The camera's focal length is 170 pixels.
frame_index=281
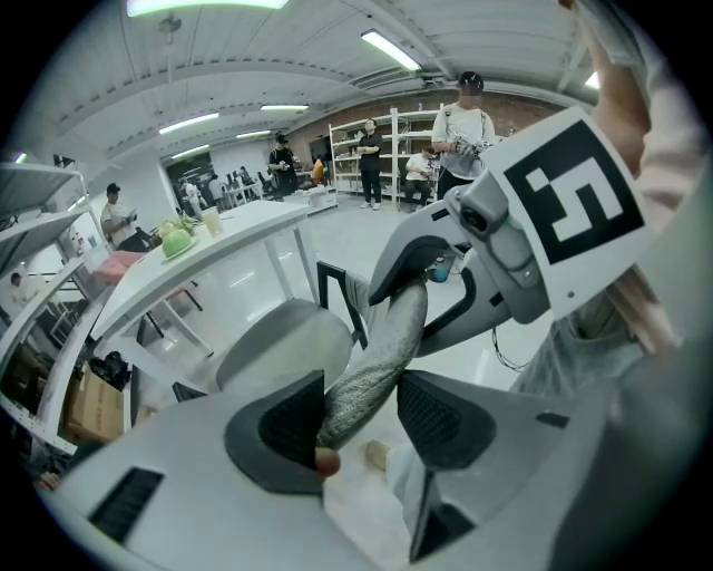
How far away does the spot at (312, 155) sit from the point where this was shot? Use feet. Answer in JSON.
{"value_ft": 14.4}
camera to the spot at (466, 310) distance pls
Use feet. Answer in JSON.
{"value_ft": 0.4}
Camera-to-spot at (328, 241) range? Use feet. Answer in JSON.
{"value_ft": 7.0}
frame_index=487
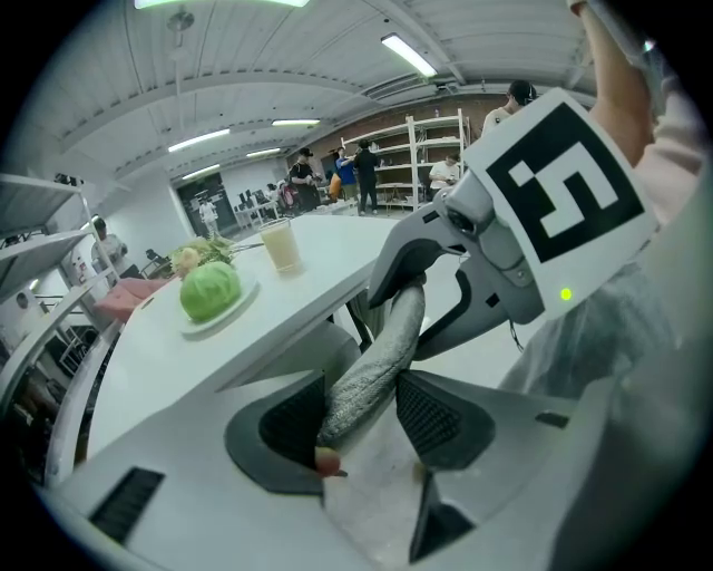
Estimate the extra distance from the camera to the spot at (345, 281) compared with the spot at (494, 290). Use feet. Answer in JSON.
{"value_ft": 0.5}
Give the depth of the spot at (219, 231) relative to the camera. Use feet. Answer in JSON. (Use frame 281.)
{"value_ft": 1.4}
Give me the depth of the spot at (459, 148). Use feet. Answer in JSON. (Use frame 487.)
{"value_ft": 7.9}
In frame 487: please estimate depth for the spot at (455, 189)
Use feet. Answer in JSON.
{"value_ft": 0.3}
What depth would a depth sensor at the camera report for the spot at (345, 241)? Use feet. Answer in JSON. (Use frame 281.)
{"value_ft": 6.9}
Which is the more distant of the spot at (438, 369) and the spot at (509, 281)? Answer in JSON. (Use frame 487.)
{"value": "spot at (438, 369)"}
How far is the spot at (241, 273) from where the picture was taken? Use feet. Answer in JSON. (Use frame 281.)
{"value_ft": 5.6}
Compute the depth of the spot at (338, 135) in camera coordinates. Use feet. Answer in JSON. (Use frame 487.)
{"value_ft": 12.5}
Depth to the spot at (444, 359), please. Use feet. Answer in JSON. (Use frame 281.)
{"value_ft": 3.0}
